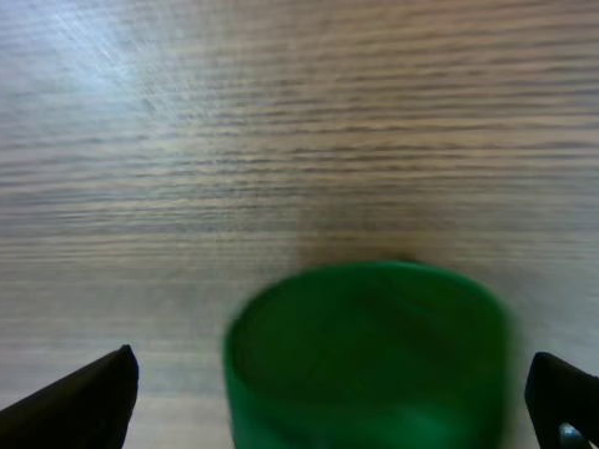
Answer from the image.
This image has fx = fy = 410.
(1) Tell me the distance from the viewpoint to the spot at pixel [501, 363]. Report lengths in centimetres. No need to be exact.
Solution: about 12 cm
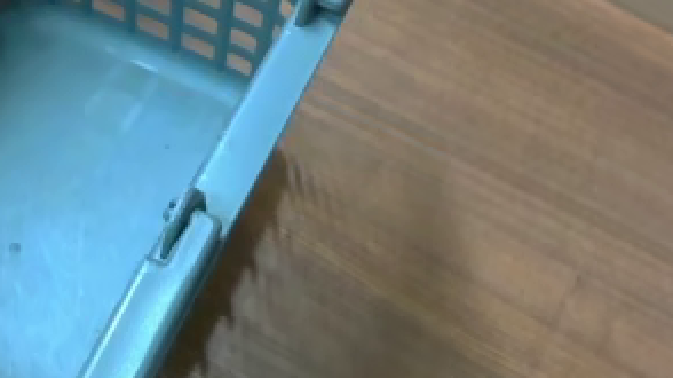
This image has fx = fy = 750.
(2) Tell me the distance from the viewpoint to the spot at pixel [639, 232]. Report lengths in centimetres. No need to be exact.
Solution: about 58 cm
